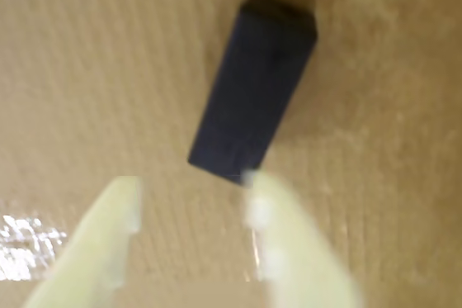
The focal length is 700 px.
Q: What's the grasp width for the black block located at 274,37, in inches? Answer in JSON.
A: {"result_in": 0.6}
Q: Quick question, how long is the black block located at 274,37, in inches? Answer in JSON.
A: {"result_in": 1.4}
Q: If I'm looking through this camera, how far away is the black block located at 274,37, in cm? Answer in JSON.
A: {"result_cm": 12.8}
